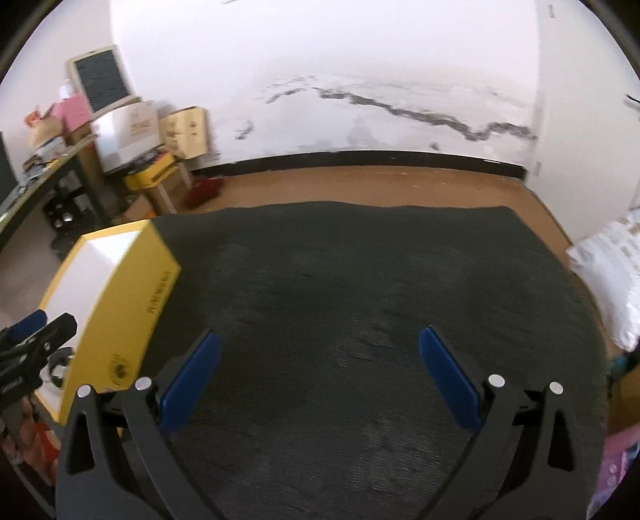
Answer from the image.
> Along the viewing direction, how far away is the box at (132, 304)?
A) 0.50 m
B) 0.13 m
C) 0.98 m
D) 0.25 m
D
> I'd like to know the distance between the white wall at (360, 60) and the point at (266, 209).
A) 1.21 m
B) 0.69 m
A
> distance the dark mat at (360, 280) and the point at (176, 88)
A) 0.47 m
B) 1.79 m
C) 3.49 m
D) 0.92 m
B
